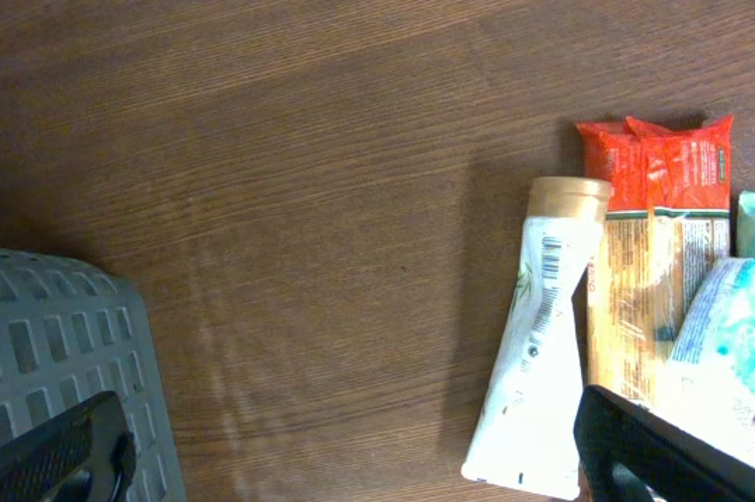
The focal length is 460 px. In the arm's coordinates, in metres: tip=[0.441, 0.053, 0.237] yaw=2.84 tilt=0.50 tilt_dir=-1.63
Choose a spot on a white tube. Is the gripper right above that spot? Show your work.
White tube: at (542, 337)
Where the gripper would land: (394, 308)
Error right in the image ~ 0.096 m
Error up in the image ~ -0.013 m
Image right, in the arm's axes = (cos(yaw), sin(yaw)) = (cos(2.84), sin(2.84)) = (-0.955, 0.297)
Image up, in the arm's axes = (-sin(yaw), cos(yaw)) = (-0.297, -0.955)
Move = error right * image right + error up * image up = 0.096 * (-0.955, 0.297) + (-0.013) * (-0.297, -0.955) = (-0.088, 0.041) m
Goal = tip + move = (0.441, 0.053) + (-0.088, 0.041) = (0.353, 0.094) m
Length of the move = sqrt((-0.088)**2 + 0.041**2) = 0.097 m
Lined up (within 0.02 m)? 0.097 >= 0.02, so no
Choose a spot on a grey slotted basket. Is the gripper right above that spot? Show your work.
Grey slotted basket: at (17, 366)
Where the gripper would land: (394, 308)
Error right in the image ~ -0.168 m
Error up in the image ~ -0.018 m
Image right, in the arm's axes = (cos(yaw), sin(yaw)) = (cos(2.84), sin(2.84)) = (-0.955, 0.297)
Image up, in the arm's axes = (-sin(yaw), cos(yaw)) = (-0.297, -0.955)
Move = error right * image right + error up * image up = -0.168 * (-0.955, 0.297) + (-0.018) * (-0.297, -0.955) = (0.166, -0.033) m
Goal = tip + move = (0.441, 0.053) + (0.166, -0.033) = (0.607, 0.020) m
Length of the move = sqrt(0.166**2 + (-0.033)**2) = 0.169 m
Lined up (within 0.02 m)? 0.169 >= 0.02, so no
